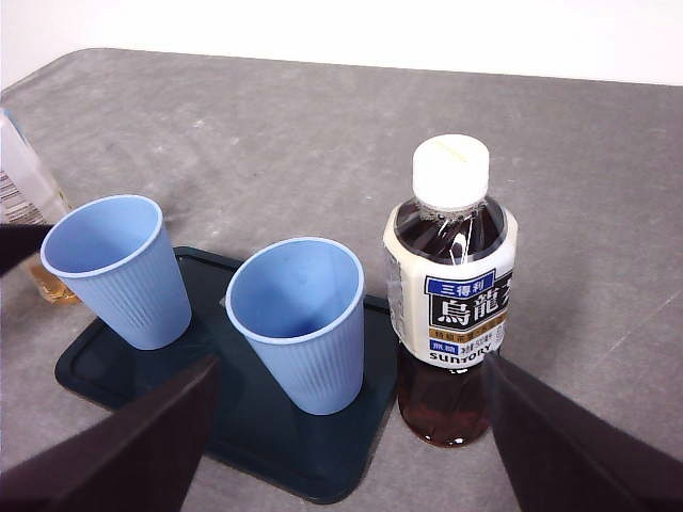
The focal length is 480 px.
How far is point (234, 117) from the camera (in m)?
0.66
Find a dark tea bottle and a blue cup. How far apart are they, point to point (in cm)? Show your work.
Dark tea bottle: at (449, 237), depth: about 20.2 cm
Blue cup: at (295, 296), depth: about 33.9 cm
Difference in the image plane: about 8.9 cm
Depth difference = 33.9 - 20.2 = 13.7 cm
Distance = sqrt(difference in the image plane^2 + depth difference^2) = sqrt(8.9^2 + 13.7^2) = 16.3 cm
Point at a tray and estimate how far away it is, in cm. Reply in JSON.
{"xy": [316, 458], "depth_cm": 31.7}
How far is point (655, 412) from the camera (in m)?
0.32
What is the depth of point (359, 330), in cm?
29.2
